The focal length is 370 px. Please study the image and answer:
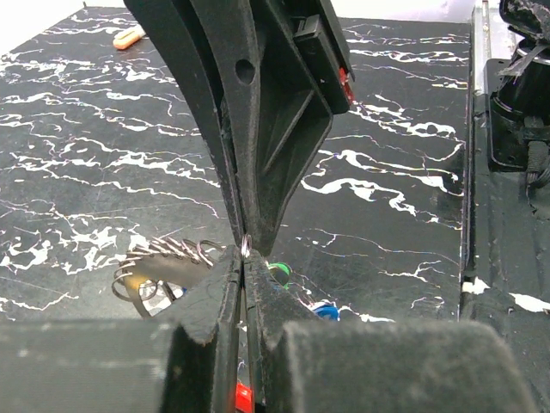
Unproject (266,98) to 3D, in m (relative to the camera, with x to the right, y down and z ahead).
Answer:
(-0.004, -0.047, 0.164)

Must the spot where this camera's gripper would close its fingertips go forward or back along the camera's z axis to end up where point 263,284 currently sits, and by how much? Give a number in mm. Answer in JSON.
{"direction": "back", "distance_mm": 48}

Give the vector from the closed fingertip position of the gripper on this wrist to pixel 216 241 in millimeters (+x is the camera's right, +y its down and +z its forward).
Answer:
(-34, 9, 148)

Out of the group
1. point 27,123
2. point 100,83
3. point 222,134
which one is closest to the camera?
point 222,134

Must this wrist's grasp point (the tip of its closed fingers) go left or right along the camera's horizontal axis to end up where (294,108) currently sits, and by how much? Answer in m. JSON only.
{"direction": "right", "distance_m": 0.022}

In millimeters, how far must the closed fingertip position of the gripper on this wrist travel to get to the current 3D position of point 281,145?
53

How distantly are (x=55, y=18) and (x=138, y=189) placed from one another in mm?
566

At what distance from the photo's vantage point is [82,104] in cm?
46.0

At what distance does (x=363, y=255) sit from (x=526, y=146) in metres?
0.196

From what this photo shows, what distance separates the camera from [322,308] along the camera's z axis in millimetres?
249

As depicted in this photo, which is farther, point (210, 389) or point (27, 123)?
point (27, 123)

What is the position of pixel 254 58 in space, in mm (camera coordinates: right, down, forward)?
(-8, -55, 139)

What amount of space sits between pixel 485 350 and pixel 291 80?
0.505 ft

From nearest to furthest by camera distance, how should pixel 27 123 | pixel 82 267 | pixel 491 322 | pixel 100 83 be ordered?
pixel 491 322 → pixel 82 267 → pixel 27 123 → pixel 100 83

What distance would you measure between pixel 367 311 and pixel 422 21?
0.513 meters

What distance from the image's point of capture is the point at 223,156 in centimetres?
15.8

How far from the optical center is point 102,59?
547 millimetres

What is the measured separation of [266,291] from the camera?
9.6cm

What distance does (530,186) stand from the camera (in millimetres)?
321

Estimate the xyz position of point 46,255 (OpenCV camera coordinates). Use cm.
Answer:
(-18.9, 4.1, 29.3)

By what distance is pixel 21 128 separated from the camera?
0.430 m

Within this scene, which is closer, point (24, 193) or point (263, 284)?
point (263, 284)

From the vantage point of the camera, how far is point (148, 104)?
0.448m

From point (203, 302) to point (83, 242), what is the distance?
0.852 feet

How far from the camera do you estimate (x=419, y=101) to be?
16.52 inches

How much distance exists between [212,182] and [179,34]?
210 mm

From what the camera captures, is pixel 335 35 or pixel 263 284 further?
pixel 335 35
